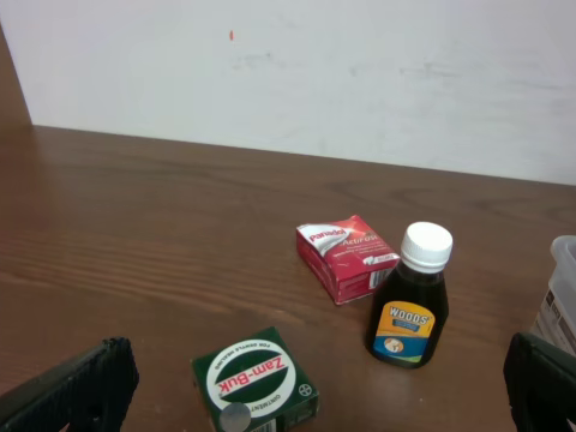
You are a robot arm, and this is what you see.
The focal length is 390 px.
How big is the gap between the gripper tips and the red-and-white packet seen at (x=349, y=257)? I need it in inches. 9.8 in
Tell me the gap between the fingertips and the green box seen at (x=249, y=376). I need it in inches. 6.7 in
